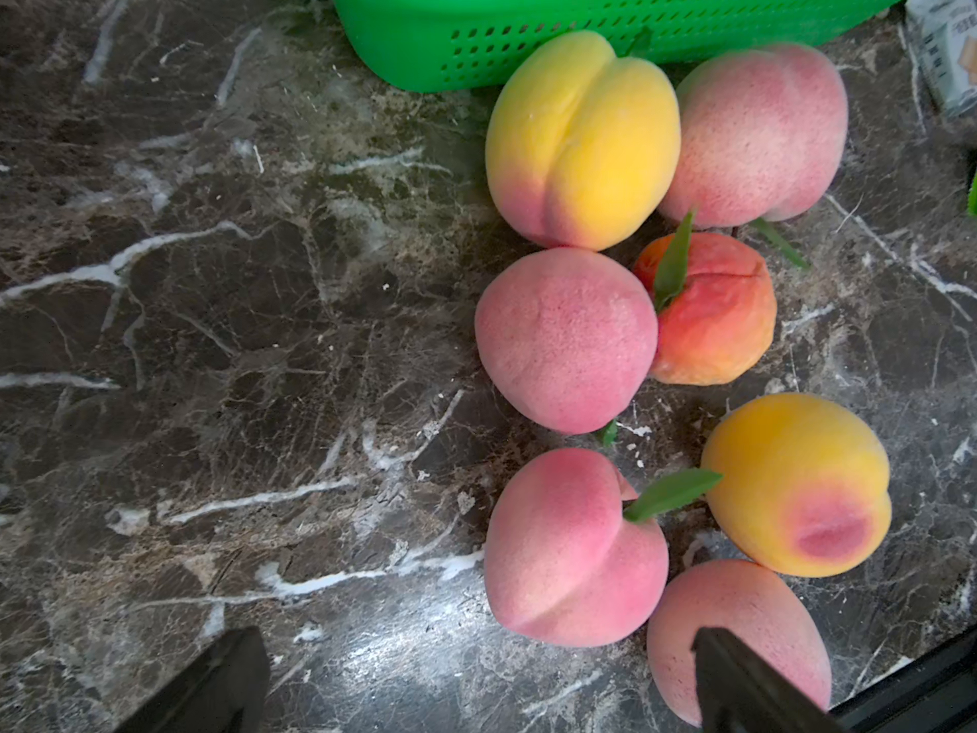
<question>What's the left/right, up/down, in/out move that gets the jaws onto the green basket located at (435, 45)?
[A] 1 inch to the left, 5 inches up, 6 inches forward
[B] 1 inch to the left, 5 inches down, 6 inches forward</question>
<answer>[A]</answer>
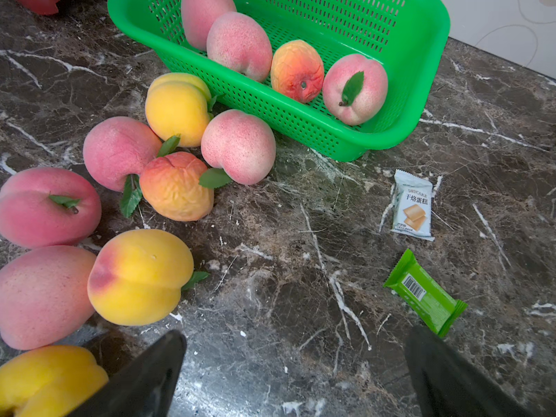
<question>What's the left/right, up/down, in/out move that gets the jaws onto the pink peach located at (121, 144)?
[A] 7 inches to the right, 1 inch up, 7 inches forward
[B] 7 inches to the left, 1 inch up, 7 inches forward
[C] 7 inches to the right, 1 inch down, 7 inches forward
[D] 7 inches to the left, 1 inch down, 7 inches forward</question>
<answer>[B]</answer>
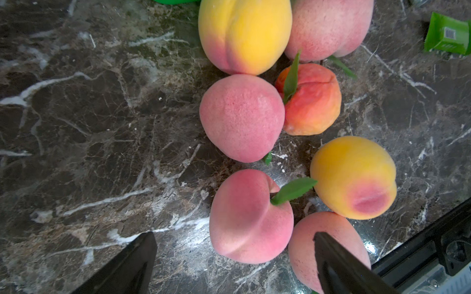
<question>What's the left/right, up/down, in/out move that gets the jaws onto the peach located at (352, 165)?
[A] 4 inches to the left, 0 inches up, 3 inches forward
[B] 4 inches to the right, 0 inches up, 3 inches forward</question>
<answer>[B]</answer>
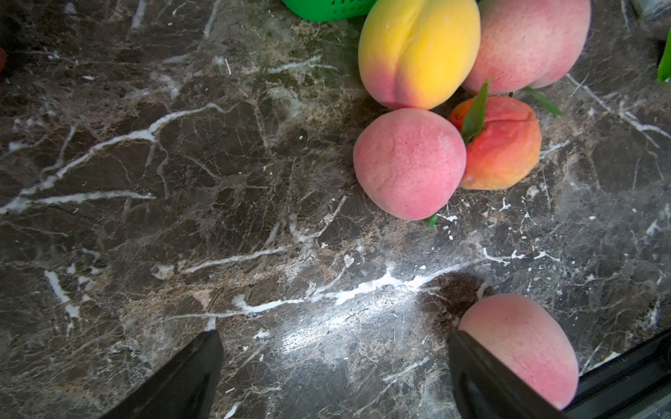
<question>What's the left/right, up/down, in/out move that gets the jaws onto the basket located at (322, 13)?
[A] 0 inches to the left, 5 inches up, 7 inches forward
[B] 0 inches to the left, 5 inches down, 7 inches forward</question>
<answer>[A]</answer>
